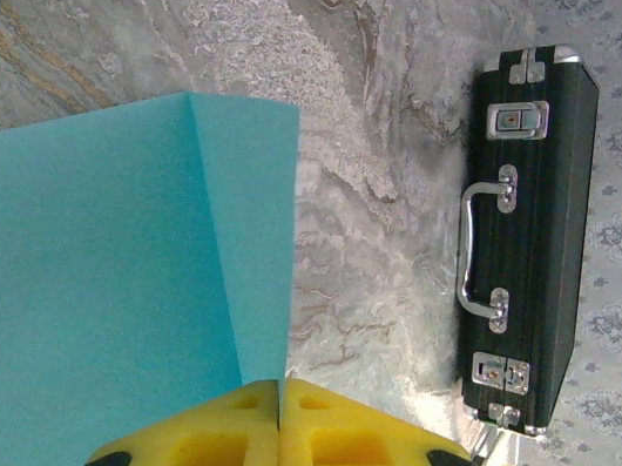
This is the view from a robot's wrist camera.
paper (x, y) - column 65, row 302
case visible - YES
